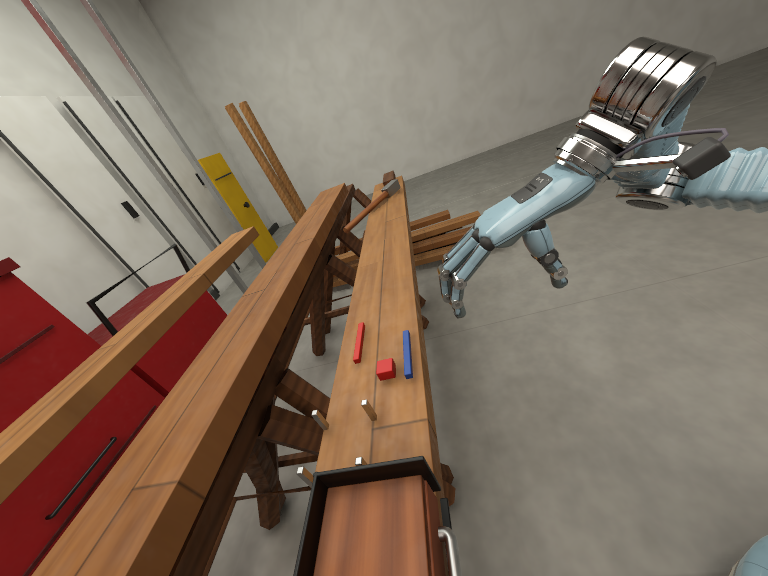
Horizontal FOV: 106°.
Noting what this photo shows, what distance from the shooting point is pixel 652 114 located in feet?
0.860

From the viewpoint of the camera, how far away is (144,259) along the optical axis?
3199mm

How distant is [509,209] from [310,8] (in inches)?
229.43

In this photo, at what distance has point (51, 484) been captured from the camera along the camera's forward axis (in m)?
1.368

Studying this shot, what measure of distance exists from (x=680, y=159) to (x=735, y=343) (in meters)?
1.713

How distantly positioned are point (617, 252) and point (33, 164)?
470.3cm

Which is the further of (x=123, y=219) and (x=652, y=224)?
(x=123, y=219)

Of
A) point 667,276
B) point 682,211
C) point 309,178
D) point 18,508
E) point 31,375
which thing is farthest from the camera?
point 309,178

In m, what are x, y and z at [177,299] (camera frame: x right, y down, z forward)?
(-0.786, 0.044, 1.111)

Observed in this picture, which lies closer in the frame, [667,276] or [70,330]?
[70,330]

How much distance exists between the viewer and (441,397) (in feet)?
5.200

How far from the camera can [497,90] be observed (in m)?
4.819

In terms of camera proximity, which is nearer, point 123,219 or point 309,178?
point 123,219

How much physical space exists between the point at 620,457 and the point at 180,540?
1404 millimetres

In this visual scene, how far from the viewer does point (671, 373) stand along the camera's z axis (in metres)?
1.281

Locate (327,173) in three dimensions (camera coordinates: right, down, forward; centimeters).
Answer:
(-108.7, -220.3, 561.5)

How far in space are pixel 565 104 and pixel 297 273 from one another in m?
5.923

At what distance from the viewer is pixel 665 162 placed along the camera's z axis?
0.251m

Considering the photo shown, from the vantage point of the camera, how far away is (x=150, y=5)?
4.361 m

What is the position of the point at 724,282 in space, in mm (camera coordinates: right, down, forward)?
(1799, -29, 1542)

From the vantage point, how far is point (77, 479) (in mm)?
1456

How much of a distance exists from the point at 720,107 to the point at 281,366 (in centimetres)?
527.5

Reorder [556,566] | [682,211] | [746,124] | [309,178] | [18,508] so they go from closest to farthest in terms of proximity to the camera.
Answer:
[556,566] → [18,508] → [682,211] → [746,124] → [309,178]
